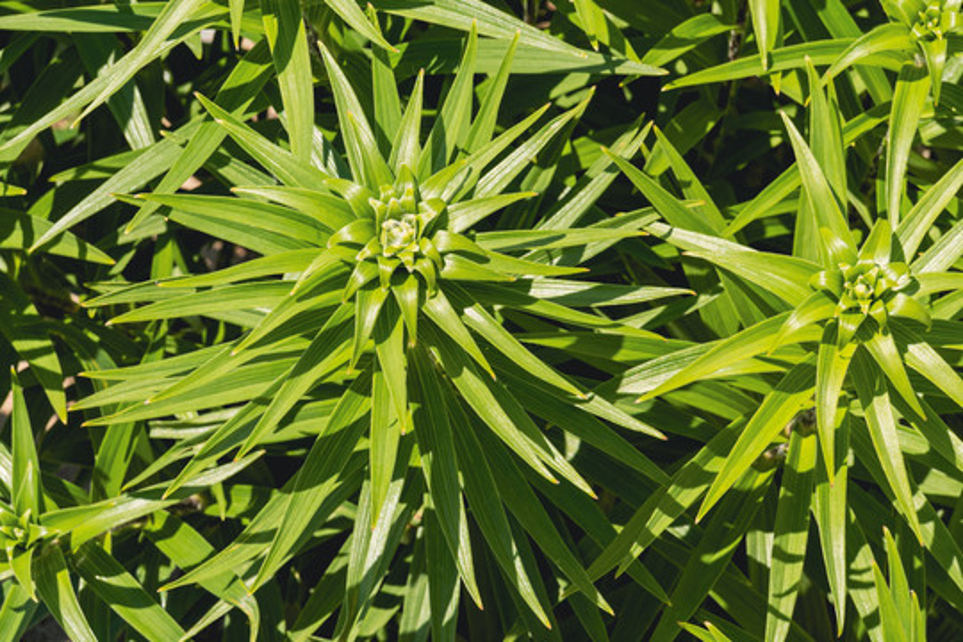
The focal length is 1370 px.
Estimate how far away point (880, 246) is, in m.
0.51
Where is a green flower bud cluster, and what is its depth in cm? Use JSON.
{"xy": [395, 234], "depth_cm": 50.2}
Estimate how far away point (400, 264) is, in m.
0.51
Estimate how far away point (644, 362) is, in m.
0.59
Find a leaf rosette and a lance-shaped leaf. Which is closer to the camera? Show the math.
Leaf rosette: at (396, 329), depth: about 50.9 cm
Lance-shaped leaf: at (441, 464), depth: about 56.3 cm
Depths: 50.9 < 56.3
Answer: leaf rosette
